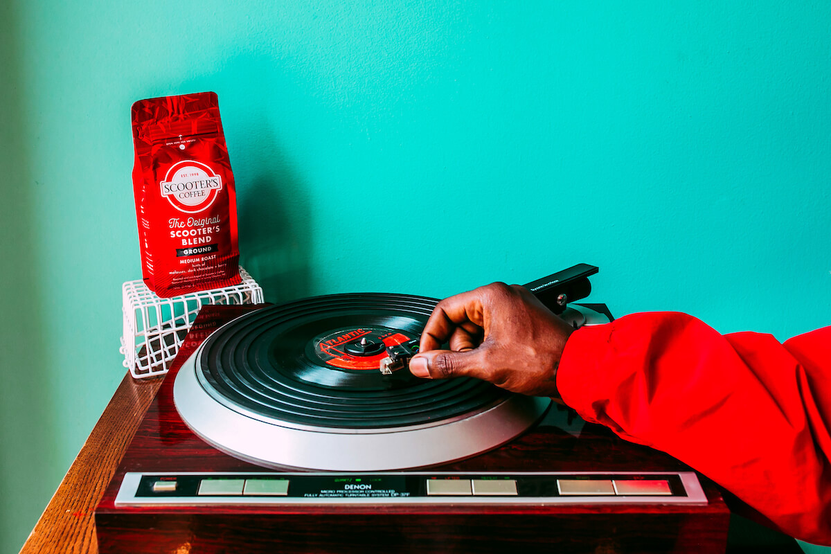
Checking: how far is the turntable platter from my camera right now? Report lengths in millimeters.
I'd say 643 mm.
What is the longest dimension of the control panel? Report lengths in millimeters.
Somewhere around 401 mm.
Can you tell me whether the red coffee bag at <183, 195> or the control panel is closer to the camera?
The control panel is the nearer one.
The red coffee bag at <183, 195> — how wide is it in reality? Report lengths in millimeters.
Looks like 105 mm.
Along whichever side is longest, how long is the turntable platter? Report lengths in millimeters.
It's 288 mm long.
